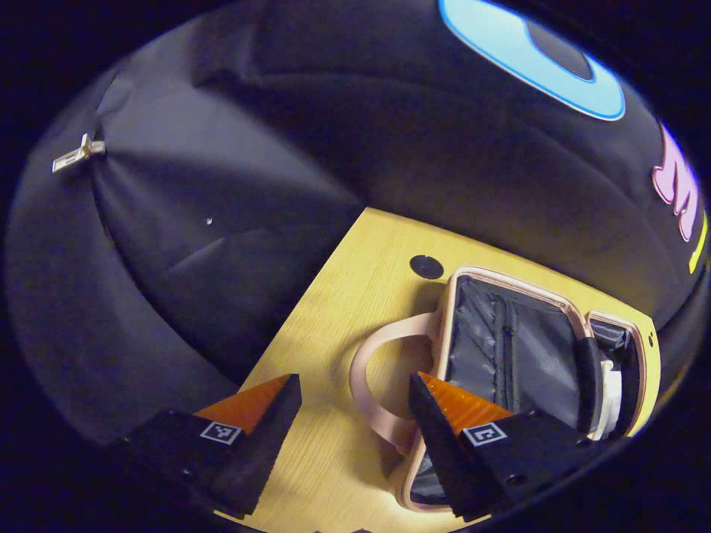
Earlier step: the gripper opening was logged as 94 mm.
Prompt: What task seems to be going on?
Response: Handling an open bag or case

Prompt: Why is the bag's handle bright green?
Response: It isn't green; it's pink.

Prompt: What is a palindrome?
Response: A palindrome is a word or phrase that reads the same forwards and backwards.

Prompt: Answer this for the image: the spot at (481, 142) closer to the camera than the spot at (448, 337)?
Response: No.

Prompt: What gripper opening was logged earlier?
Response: 94 mm

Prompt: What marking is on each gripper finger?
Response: Each finger has a small black and white square marker, like a printed code.

